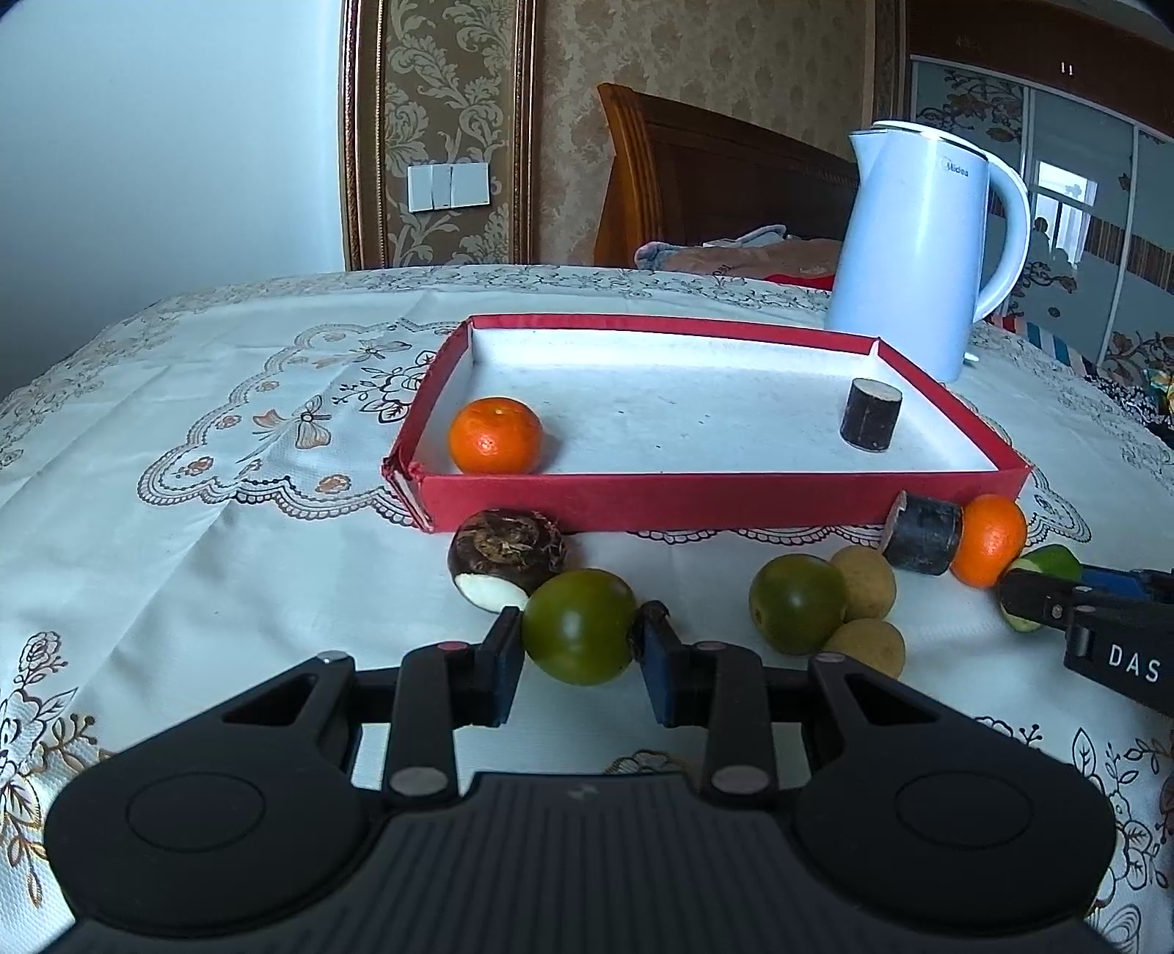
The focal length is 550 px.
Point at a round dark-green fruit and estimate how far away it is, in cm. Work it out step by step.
Pixel: (577, 621)
Opposite edges: (571, 684), (585, 569)
Apparent size = sqrt((585 - 571)**2 + (684 - 569)**2) = 116 px
Physical size ~ 3.2 cm
Distance from the camera = focal length * physical size / apparent size = 550 * 3.2 / 116 = 15.2 cm
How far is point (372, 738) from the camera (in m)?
0.142
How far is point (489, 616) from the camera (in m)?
0.191
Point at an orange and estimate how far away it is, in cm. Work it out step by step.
Pixel: (495, 435)
Opposite edges: (448, 435), (542, 435)
Apparent size = 542 - 448 = 94 px
Physical size ~ 4.2 cm
Distance from the camera = focal length * physical size / apparent size = 550 * 4.2 / 94 = 24.6 cm
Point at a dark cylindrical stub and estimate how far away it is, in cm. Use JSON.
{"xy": [874, 402], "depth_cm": 28.1}
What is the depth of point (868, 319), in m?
0.439
